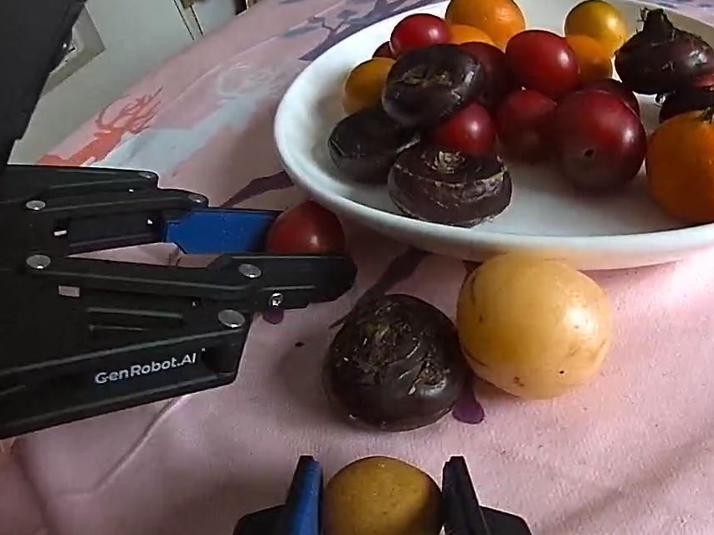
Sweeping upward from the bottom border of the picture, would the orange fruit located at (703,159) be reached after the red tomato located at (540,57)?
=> No
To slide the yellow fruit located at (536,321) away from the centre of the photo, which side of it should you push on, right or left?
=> Left
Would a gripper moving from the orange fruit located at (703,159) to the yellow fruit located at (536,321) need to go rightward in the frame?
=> No
